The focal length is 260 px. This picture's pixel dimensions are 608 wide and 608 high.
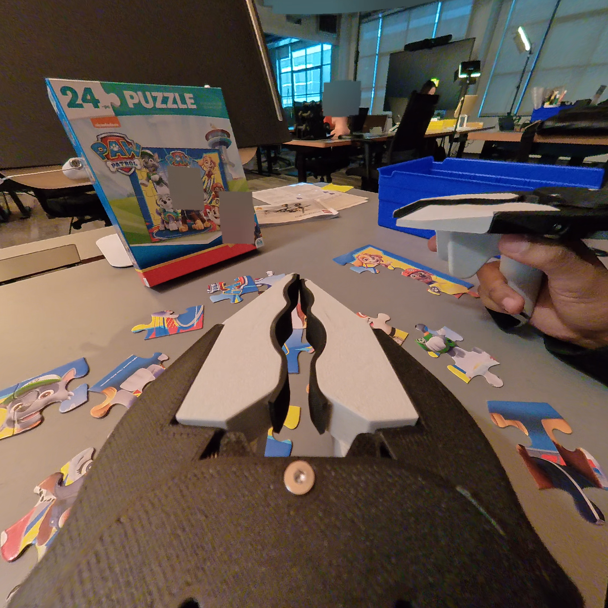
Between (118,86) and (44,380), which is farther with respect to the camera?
(118,86)

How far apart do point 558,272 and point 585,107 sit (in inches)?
63.44

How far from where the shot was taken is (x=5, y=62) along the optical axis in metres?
0.268

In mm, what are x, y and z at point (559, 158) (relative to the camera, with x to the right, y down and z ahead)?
(1264, -722, 1262)

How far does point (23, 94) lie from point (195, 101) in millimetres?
176

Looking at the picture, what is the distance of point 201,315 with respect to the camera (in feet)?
0.953

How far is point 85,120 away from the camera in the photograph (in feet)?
0.842

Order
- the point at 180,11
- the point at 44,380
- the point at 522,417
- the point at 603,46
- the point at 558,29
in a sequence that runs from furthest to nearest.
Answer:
the point at 558,29 → the point at 603,46 → the point at 180,11 → the point at 44,380 → the point at 522,417

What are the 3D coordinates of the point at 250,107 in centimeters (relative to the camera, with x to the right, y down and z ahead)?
(-8.8, -32.4, 42.1)

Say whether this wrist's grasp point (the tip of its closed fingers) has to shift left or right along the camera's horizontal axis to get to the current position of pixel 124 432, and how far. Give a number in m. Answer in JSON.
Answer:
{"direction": "left", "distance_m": 0.043}

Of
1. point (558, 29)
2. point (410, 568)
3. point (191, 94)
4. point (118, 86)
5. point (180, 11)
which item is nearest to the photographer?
point (410, 568)

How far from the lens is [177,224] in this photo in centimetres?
32.8

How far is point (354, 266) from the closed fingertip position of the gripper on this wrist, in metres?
0.241

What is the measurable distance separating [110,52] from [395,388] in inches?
19.28

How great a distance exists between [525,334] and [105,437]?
1.235ft

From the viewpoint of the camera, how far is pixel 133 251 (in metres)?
0.301

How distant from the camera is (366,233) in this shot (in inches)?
19.06

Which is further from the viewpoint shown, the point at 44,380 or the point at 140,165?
the point at 140,165

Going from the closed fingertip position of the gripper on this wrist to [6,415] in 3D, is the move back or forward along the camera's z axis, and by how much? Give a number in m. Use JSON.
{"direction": "forward", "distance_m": 0.043}

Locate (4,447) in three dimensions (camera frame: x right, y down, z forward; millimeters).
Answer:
(-207, 100, 176)

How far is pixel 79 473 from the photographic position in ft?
0.532

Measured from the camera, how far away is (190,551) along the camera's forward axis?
0.041 m

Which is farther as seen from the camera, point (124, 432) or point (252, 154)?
point (252, 154)

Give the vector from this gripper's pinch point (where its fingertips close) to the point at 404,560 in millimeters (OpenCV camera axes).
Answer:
(16, 55, -112)

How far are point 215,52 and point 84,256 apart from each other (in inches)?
14.99

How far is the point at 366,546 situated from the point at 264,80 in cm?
57.5

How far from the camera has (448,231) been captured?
0.660 feet
